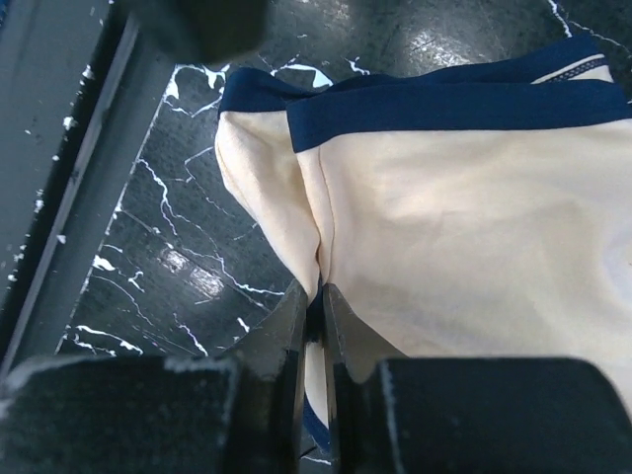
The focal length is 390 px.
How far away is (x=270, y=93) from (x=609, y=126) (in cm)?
12.0

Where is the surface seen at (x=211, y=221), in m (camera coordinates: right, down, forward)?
(-0.053, -0.010, 0.190)

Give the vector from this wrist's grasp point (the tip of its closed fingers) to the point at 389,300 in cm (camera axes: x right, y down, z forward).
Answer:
(2.9, 0.4, 0.1)

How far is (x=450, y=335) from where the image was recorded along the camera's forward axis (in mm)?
150

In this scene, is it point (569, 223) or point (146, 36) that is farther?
point (146, 36)

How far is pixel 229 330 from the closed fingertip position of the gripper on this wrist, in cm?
6.9

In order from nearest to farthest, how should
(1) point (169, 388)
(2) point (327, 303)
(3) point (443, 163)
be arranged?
(1) point (169, 388)
(2) point (327, 303)
(3) point (443, 163)

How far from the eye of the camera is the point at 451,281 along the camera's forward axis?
0.147 metres

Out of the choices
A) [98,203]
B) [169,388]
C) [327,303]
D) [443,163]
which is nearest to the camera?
[169,388]

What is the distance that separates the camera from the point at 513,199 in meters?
0.140

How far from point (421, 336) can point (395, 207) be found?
0.051 m

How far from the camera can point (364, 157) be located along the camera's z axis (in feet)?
0.470

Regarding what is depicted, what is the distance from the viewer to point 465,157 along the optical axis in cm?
14.1

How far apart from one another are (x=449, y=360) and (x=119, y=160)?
0.210 m

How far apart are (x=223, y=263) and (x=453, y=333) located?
0.363ft

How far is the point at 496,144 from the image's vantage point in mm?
139

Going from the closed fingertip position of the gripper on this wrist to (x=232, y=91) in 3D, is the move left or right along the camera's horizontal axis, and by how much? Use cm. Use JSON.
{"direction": "left", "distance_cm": 3.0}

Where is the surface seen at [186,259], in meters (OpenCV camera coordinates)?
(-0.068, 0.009, 0.196)

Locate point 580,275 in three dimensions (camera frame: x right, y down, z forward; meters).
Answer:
(0.093, 0.012, 0.137)

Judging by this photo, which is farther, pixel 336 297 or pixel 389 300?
pixel 389 300

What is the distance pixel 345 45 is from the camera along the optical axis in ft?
0.537

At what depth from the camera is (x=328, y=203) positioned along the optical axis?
0.458 ft

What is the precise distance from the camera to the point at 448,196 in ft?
0.473

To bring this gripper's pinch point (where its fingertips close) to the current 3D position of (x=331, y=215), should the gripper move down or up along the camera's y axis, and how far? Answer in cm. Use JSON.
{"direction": "up", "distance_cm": 2.9}

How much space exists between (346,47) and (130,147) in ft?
0.388

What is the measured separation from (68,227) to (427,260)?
0.647 feet

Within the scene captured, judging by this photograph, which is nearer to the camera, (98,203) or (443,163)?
(443,163)
